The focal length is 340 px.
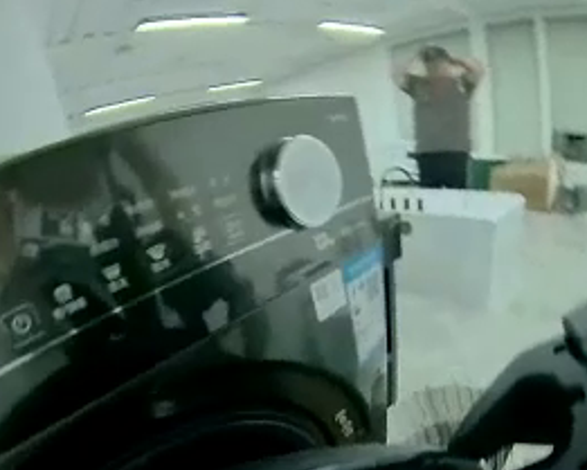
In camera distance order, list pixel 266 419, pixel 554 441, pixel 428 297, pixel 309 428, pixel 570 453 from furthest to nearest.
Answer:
1. pixel 428 297
2. pixel 309 428
3. pixel 266 419
4. pixel 554 441
5. pixel 570 453

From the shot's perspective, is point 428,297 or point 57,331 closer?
point 57,331

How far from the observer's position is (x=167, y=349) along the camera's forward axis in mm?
191

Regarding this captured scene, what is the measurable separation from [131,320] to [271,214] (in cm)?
11.9

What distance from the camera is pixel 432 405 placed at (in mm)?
931

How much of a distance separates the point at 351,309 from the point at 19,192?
271mm

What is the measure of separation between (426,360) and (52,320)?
192.0cm

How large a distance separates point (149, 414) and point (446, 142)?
10.248 ft

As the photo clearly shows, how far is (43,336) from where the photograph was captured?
0.475ft

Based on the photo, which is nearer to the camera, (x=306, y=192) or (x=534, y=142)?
(x=306, y=192)

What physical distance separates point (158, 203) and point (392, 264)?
3.332 feet

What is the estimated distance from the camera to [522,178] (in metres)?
3.906

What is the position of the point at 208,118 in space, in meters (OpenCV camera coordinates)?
(-0.051, -0.074, 0.216)

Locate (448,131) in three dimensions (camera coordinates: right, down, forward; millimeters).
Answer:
(1254, -891, 2813)

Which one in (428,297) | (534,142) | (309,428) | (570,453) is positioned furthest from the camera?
(534,142)

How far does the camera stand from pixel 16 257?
140 mm

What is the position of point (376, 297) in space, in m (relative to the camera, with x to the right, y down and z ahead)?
(0.087, 0.063, 0.350)

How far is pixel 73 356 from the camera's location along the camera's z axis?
154mm

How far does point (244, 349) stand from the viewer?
230 millimetres

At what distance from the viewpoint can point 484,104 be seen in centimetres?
480.5

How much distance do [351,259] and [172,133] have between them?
18.7 centimetres

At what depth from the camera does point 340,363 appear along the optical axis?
0.306 meters

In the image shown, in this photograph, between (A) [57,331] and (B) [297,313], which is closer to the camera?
(A) [57,331]
